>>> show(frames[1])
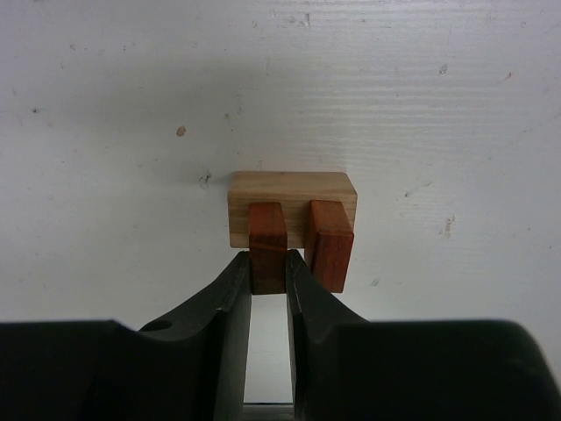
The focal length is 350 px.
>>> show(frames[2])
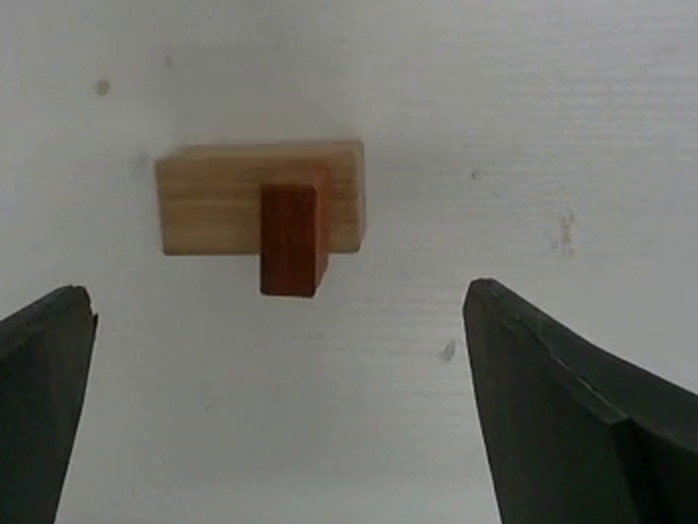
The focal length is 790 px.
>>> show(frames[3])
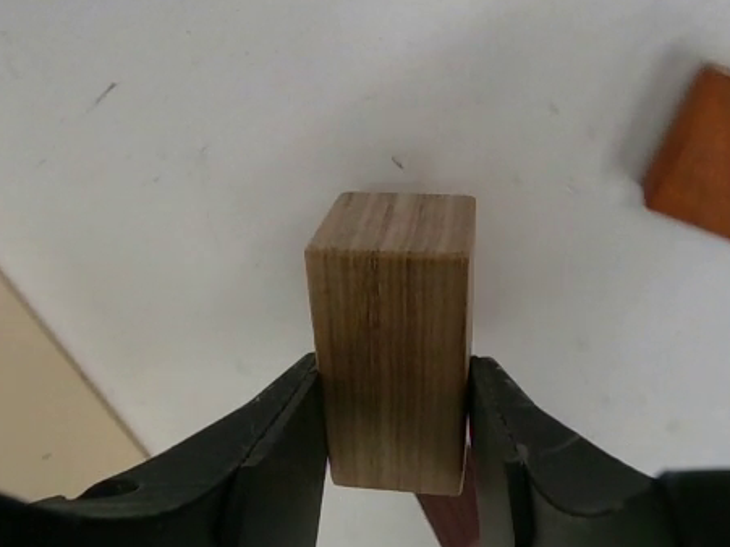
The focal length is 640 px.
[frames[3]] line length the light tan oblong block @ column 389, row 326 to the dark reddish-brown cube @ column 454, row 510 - 9.5 centimeters
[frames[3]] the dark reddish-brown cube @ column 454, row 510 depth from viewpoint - 18.7 centimeters
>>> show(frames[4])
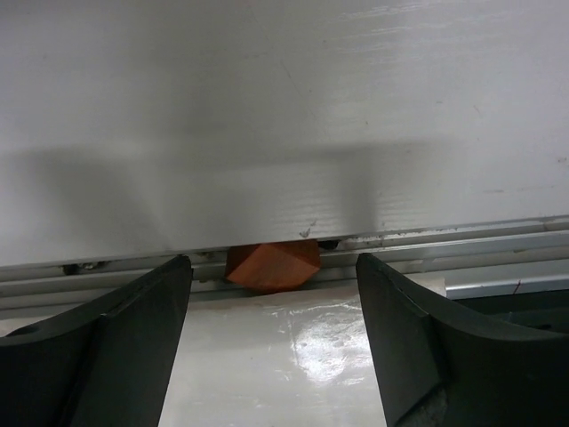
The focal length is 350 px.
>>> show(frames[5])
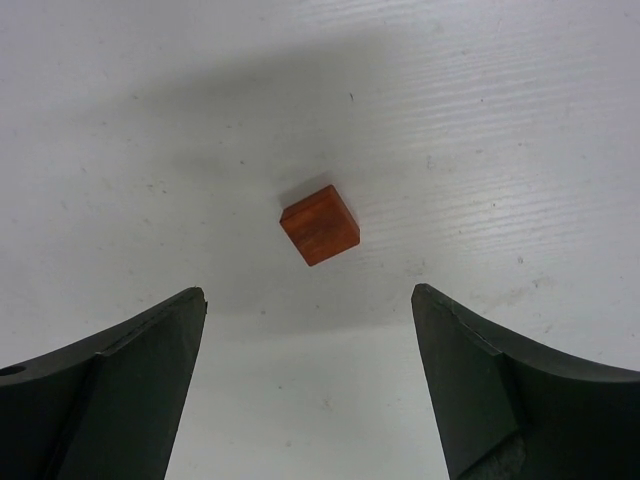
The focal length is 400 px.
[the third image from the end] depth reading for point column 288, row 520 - 10.2 centimeters
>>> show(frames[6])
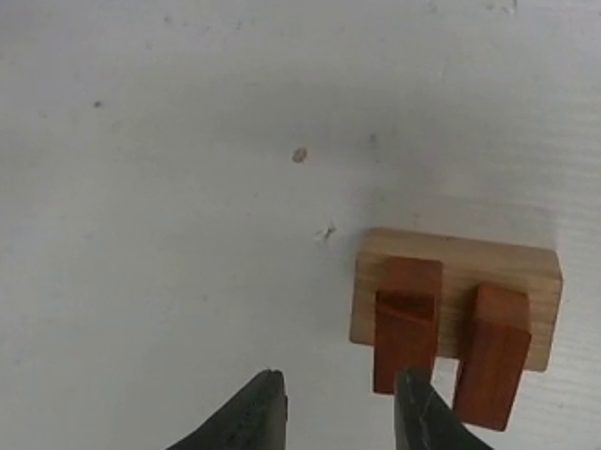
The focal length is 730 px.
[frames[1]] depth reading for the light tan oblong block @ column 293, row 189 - 16.1 centimeters
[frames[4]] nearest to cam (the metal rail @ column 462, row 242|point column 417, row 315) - Point column 417, row 315
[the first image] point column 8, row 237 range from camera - 19.7 centimeters
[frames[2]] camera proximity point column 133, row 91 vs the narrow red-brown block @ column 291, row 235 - The narrow red-brown block @ column 291, row 235
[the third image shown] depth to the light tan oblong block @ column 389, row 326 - 11.8 centimeters
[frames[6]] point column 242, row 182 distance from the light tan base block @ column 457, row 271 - 8.0 centimeters
